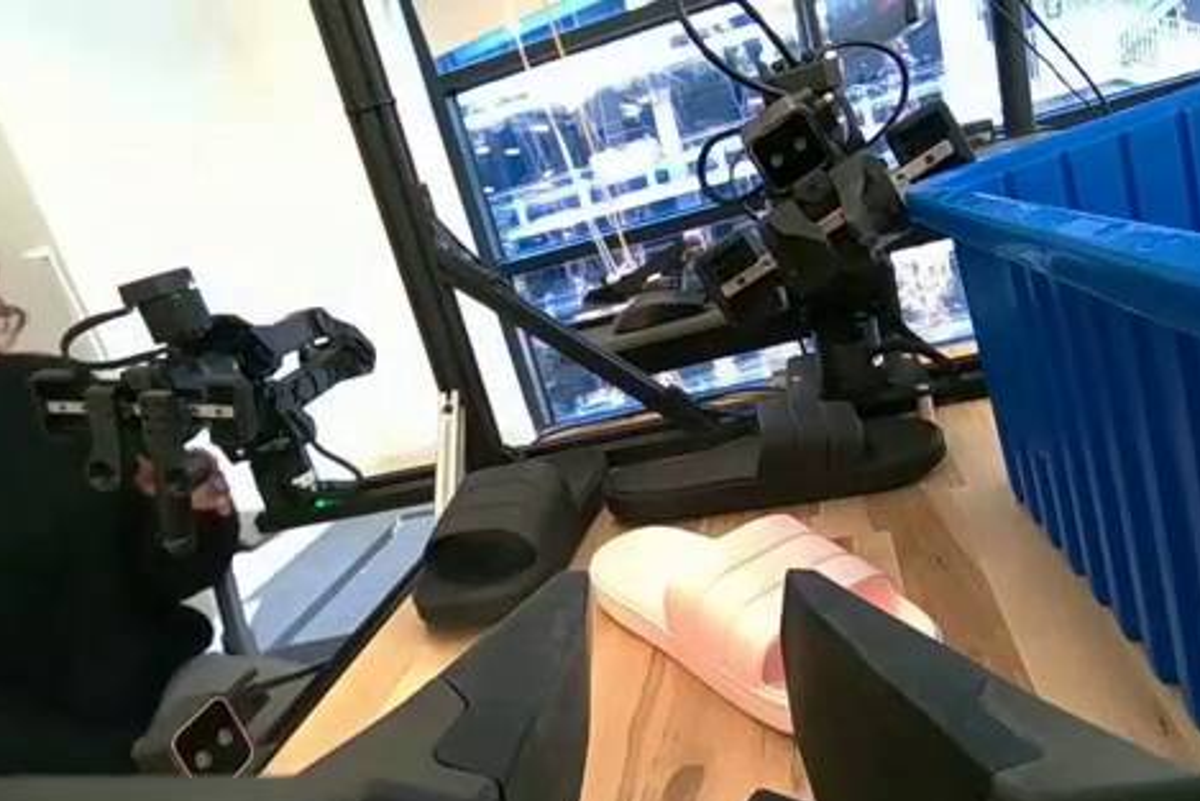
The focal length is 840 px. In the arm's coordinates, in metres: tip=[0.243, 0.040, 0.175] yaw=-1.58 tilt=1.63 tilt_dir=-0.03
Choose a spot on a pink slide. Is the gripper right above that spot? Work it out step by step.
Pink slide: at (689, 587)
Going straight down, the gripper lands: below the image
Error right in the image ≈ -0.008 m
Error up in the image ≈ 0.302 m
Image right, in the arm's axes = (cos(yaw), sin(yaw)) = (cos(-1.58), sin(-1.58)) = (-0.009, -1.000)
Image up, in the arm's axes = (-sin(yaw), cos(yaw)) = (1.000, -0.009)
Move = error right × image right + error up × image up = -0.008 × (-0.009, -1.000) + 0.302 × (1.000, -0.009) = (0.302, 0.005) m
Target = tip + move = (0.243, 0.040) + (0.302, 0.005) = (0.545, 0.045) m
Distance to move = √(0.302² + 0.005²) = 0.302 m
Lined up (within 0.02 m)? 0.302 ≥ 0.02, so no
